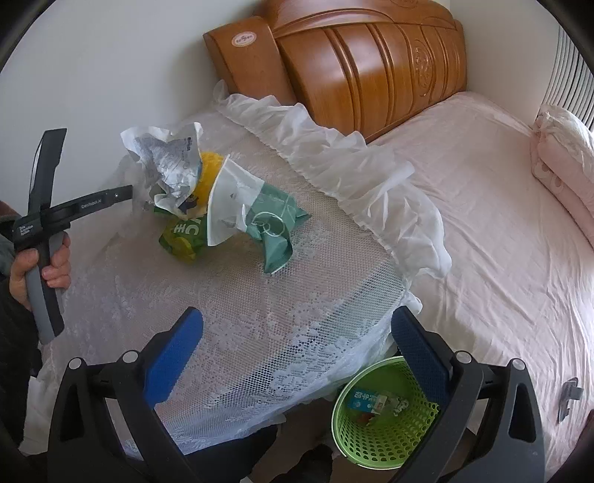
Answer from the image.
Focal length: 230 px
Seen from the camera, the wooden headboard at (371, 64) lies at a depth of 50.6 cm.
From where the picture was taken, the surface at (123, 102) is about 34.7 cm away.
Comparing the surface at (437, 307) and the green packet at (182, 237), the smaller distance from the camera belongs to the green packet at (182, 237).
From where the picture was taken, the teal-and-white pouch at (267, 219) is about 18.9 cm away.
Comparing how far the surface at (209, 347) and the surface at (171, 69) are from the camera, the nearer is the surface at (209, 347).
